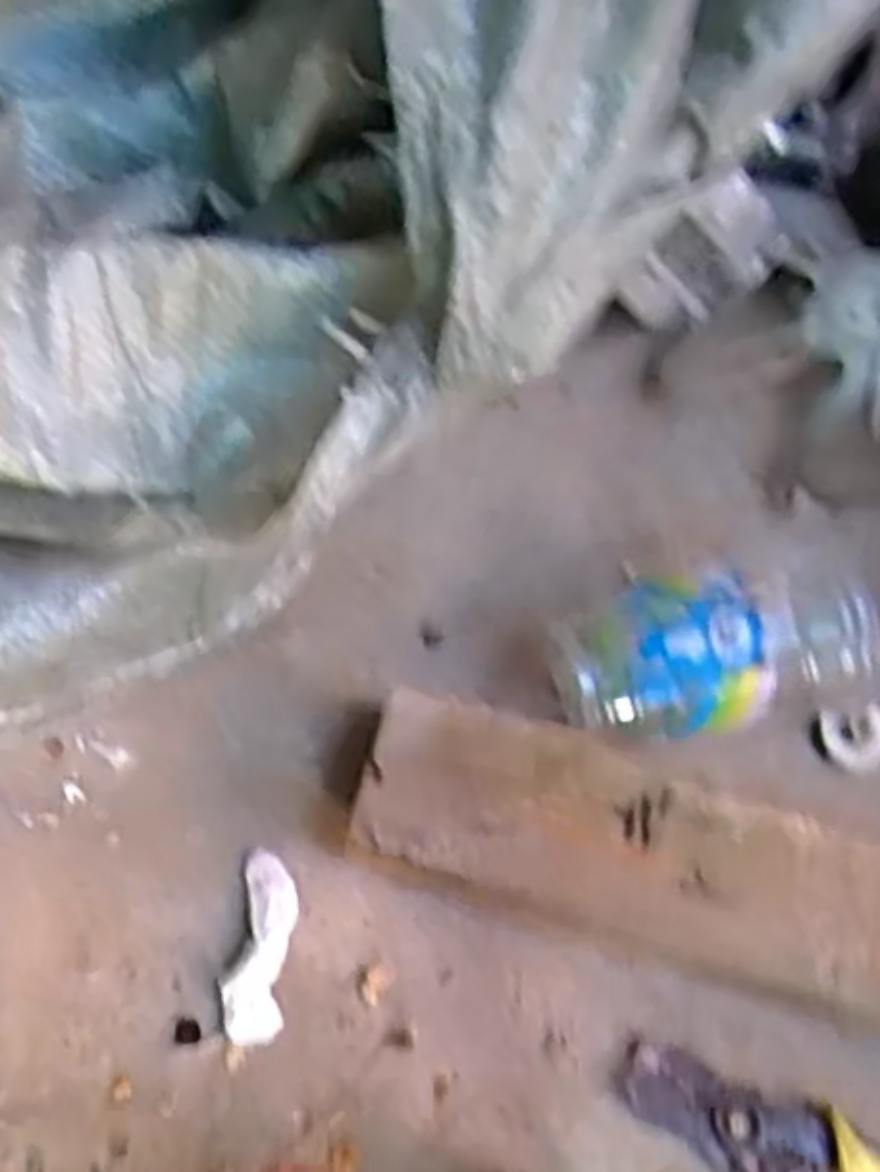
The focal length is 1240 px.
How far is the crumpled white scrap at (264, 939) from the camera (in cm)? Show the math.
Endpoints: (272, 852), (243, 1049)
Real size ≈ 8.4 cm
Size in the image = sqrt((272 - 243)^2 + (1049 - 852)^2) = 199 px
Depth = focal length * real size / size in the image = 1240 * 8.4 / 199 = 52.3 cm
